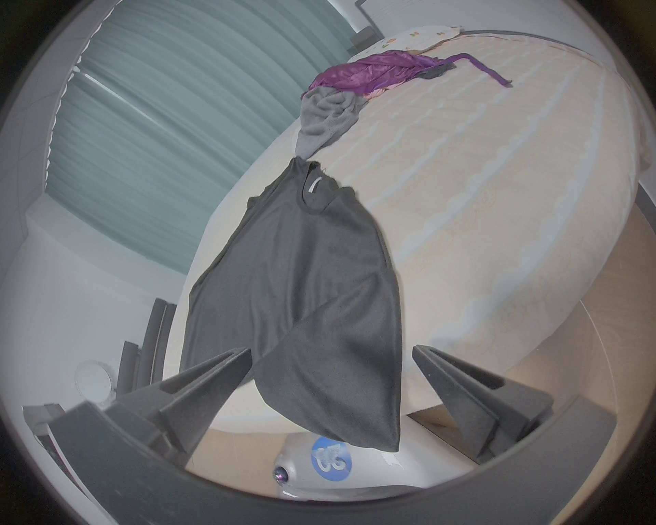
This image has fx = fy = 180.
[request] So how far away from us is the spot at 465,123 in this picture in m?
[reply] 0.153
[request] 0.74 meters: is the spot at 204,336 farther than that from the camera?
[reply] No.
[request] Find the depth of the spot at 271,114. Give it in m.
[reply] 1.153
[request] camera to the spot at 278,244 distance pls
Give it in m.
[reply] 0.287
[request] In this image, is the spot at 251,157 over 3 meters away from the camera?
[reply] No.
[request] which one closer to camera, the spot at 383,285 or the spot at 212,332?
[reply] spot at 383,285
